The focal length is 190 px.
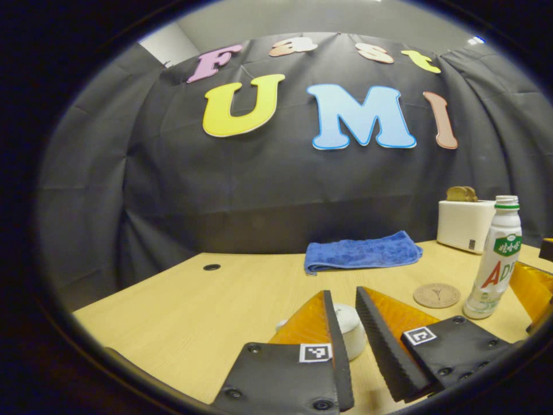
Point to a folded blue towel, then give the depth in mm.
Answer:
[363, 252], 525 mm

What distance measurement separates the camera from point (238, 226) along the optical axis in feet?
2.387

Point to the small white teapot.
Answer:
(349, 332)

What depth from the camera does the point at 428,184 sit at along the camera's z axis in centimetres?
55.5

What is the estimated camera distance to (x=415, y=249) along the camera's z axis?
0.444 meters

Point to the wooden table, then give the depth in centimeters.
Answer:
(186, 311), 29.9 centimeters

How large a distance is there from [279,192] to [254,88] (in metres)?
0.547

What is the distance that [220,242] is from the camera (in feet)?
2.474

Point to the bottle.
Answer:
(496, 259)

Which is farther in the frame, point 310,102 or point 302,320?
point 310,102

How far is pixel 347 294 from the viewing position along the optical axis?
1.113ft

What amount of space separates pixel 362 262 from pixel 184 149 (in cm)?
86.0

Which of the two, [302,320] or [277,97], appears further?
[277,97]

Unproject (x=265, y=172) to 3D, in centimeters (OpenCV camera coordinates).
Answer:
(-4.3, -14.8, 67.7)

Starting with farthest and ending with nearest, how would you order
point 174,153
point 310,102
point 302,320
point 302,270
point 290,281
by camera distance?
point 174,153, point 310,102, point 302,270, point 290,281, point 302,320

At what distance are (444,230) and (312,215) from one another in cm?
52.4

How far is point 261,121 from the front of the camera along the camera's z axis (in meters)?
0.653

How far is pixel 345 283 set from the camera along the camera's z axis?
39.4cm

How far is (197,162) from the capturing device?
70.9 centimetres

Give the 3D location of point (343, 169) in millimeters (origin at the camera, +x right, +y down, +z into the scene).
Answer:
(245, -161, 632)

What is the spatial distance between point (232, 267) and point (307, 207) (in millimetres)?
367
